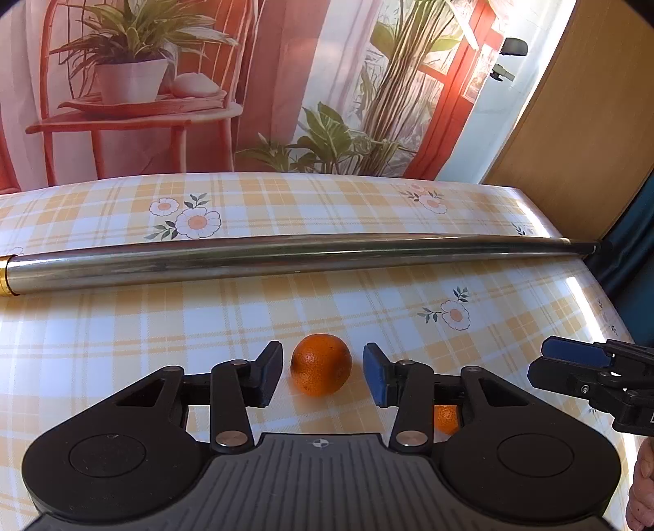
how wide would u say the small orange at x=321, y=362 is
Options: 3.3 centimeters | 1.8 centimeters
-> 3.3 centimeters
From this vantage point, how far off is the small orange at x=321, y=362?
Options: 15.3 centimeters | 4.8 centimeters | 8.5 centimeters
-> 15.3 centimeters
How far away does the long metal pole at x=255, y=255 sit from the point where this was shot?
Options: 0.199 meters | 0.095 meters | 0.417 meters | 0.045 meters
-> 0.199 meters
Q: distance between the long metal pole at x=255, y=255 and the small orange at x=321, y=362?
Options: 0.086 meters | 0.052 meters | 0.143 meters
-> 0.086 meters
